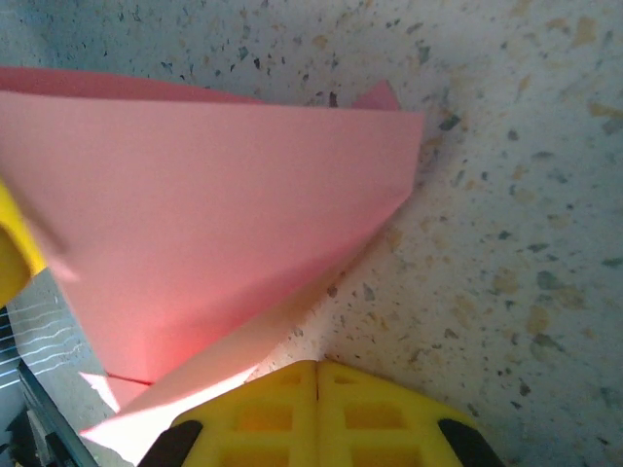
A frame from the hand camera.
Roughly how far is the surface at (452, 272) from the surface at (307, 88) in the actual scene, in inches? 1.8 inches
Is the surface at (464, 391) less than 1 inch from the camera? no
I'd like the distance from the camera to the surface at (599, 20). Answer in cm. 4.5 centimetres
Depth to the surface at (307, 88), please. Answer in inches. 3.1 inches
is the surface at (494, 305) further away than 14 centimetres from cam no
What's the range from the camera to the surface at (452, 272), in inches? 2.5 inches
